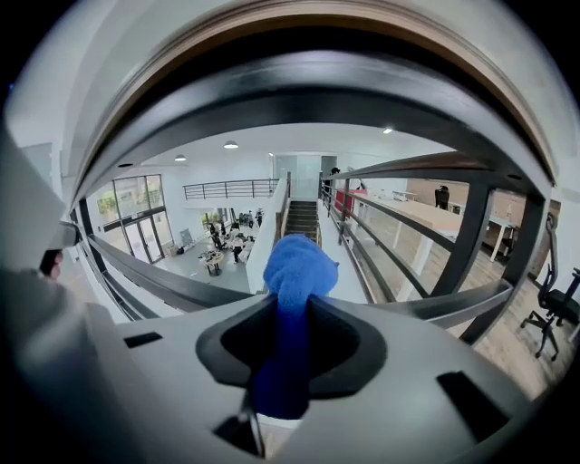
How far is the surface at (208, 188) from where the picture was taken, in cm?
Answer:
653.5 cm.
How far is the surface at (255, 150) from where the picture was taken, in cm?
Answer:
547.6 cm.
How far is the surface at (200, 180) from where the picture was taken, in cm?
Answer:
652.2 cm.
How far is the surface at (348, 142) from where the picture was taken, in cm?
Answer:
483.5 cm.
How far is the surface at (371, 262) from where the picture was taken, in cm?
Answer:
79.3 cm.
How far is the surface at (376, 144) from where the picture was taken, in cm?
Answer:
461.0 cm.
